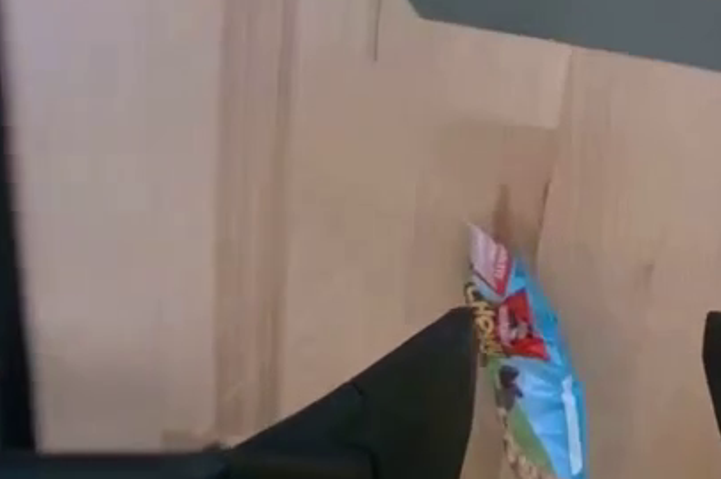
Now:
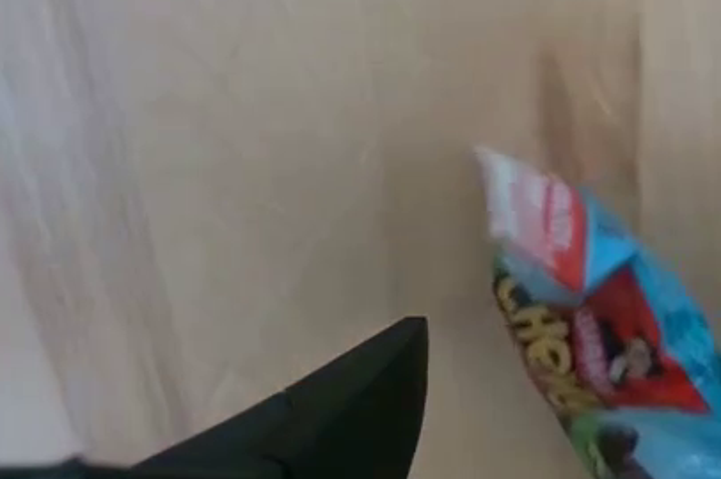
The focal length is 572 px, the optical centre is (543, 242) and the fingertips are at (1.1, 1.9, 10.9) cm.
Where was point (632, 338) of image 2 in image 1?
[521, 321]
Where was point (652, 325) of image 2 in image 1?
[531, 317]
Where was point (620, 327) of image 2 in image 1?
[517, 315]
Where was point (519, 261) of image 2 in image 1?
[479, 279]
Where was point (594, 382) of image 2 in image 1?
[502, 338]
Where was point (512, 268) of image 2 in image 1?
[475, 282]
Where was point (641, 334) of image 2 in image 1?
[526, 320]
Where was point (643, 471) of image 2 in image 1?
[517, 388]
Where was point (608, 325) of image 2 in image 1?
[512, 314]
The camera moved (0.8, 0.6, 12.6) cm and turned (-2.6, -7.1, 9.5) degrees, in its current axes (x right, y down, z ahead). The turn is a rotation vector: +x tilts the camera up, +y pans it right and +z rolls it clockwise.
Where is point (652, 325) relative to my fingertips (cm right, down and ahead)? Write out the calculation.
In image 1: (531, 317)
Lens distortion: small, but the parallax is too slight for a reliable depth
Depth by eye: about 10.1 cm
Right of the camera = (x - centre x) * depth / focal length = (652 - 543) * 10.1 / 572 = 1.9 cm
Down from the camera = (y - centre y) * depth / focal length = (325 - 242) * 10.1 / 572 = 1.5 cm
Offset = (right, down, depth) - fingertips = (1.9, 1.5, 10.1) - (1.1, 1.9, 10.9) = (0.8, -0.4, -0.8) cm
If I closed now, would that point be between the fingertips? yes
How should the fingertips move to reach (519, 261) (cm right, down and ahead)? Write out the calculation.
In image 1: (479, 279)
Lens distortion: small, but the parallax is too slight for a reliable depth
Depth by eye: about 10.5 cm
Right of the camera = (x - centre x) * depth / focal length = (519 - 543) * 10.5 / 572 = -0.4 cm
Down from the camera = (y - centre y) * depth / focal length = (261 - 242) * 10.5 / 572 = 0.3 cm
Offset = (right, down, depth) - fingertips = (-0.4, 0.3, 10.5) - (1.1, 1.9, 10.9) = (-1.5, -1.6, -0.4) cm
If I closed now, would that point be between the fingertips? maybe
